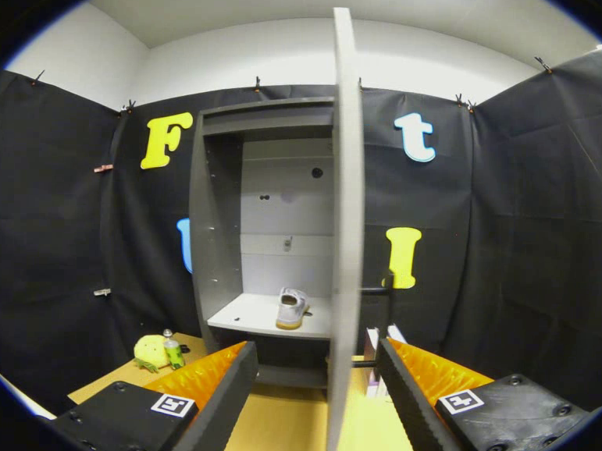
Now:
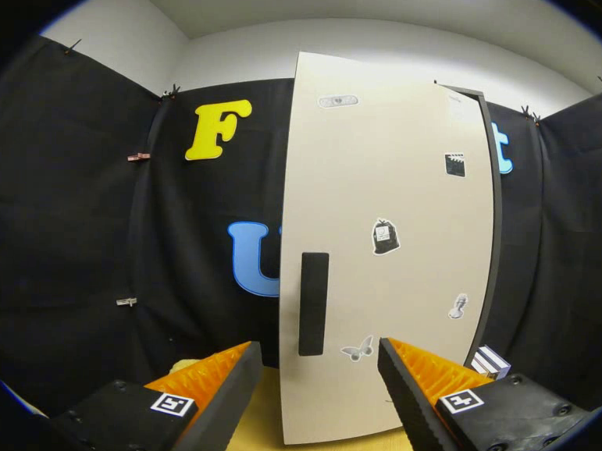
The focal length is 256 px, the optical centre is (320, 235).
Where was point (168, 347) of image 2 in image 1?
[138, 329]
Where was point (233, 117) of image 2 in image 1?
[177, 129]
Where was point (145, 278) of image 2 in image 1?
[116, 271]
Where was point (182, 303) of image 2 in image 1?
[146, 290]
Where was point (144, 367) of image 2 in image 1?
[120, 348]
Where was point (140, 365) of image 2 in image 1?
[117, 347]
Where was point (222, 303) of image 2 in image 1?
[178, 288]
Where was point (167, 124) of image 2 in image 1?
[125, 137]
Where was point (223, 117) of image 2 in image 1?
[170, 129]
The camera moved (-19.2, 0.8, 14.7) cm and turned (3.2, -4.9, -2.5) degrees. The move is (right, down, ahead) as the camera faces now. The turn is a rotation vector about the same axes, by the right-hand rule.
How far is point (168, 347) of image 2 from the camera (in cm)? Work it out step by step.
Match in image 1: (138, 329)
Lens distortion: too large to triangulate
Depth by eye ≈ 83.7 cm
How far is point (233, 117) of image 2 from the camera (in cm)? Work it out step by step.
Match in image 1: (177, 129)
Lens distortion: too large to triangulate
Depth by eye ≈ 84.8 cm
